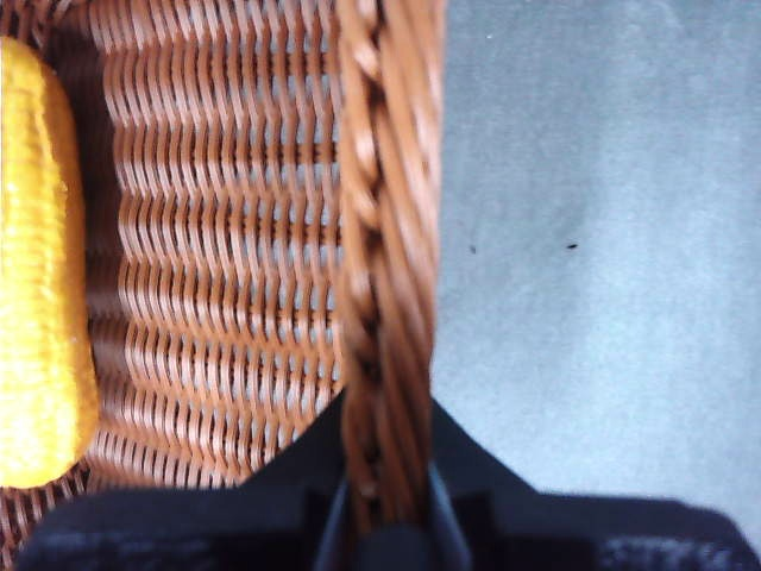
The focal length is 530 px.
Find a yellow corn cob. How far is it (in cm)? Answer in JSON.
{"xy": [42, 274], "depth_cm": 18.7}
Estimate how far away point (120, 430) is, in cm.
20.5
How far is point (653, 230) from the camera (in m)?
0.290
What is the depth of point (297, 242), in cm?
17.3
